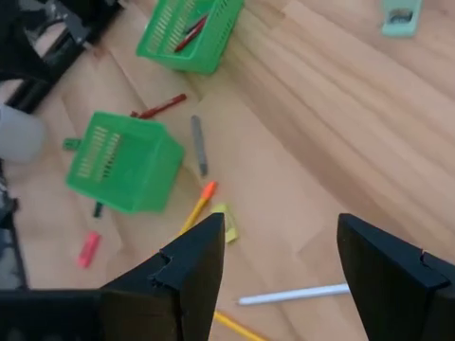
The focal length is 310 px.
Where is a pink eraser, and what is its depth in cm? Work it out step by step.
Position in the image: (92, 241)
Opposite edges: (82, 266), (96, 232)
Apparent size = √((96 − 82)² + (266 − 232)²) = 37 px
Real size ≈ 5.1 cm
Distance from the camera = focal length × real size ÷ apparent size = 310 × 5.1 ÷ 37 = 42.7 cm
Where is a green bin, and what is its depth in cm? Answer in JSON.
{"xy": [128, 157], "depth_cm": 45.8}
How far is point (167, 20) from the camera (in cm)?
45.3
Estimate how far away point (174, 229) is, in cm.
38.7
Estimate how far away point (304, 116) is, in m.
0.349
